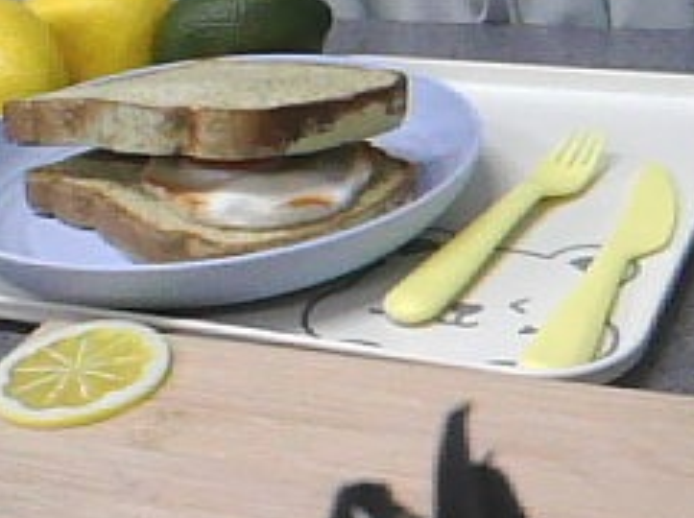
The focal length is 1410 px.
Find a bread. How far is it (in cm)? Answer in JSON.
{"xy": [214, 107], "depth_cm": 50.7}
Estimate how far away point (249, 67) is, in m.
0.581
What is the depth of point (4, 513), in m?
0.397
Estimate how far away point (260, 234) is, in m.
0.505
